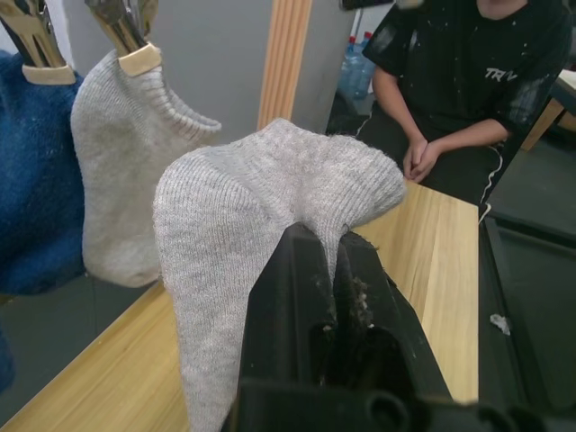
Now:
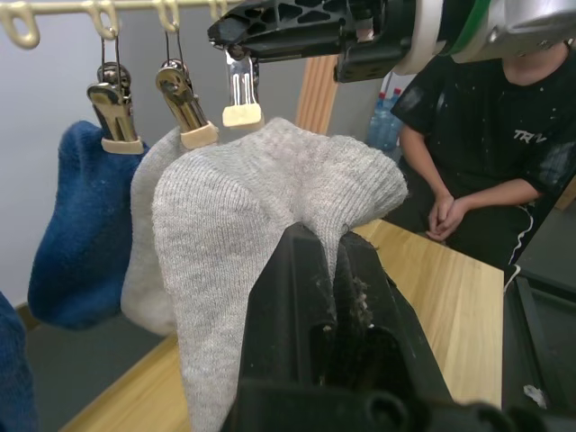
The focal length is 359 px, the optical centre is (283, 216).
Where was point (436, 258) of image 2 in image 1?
[414, 197]
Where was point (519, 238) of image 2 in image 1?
[490, 178]
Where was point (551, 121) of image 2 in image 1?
[522, 57]
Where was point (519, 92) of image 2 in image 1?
[492, 27]
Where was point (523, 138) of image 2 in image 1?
[494, 76]
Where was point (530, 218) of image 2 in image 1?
[500, 158]
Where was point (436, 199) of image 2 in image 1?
[411, 143]
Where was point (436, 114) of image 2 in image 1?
[409, 54]
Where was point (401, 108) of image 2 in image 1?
[374, 49]
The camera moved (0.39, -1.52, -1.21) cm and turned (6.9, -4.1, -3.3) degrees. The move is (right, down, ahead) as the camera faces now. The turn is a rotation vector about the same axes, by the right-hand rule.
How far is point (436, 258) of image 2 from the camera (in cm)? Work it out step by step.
In image 1: (414, 197)
Lens distortion: small
With the camera's turn undone = (414, 197) rotated by (-6.9, 4.1, 3.3) degrees = (444, 249)
Disparity in y = 249 − 258 = -9 px, too small to triangulate
Depth by eye ≈ 51.4 cm
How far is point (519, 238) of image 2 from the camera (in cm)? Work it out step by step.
In image 1: (490, 178)
Lens distortion: too large to triangulate
Depth by eye ≈ 99.5 cm
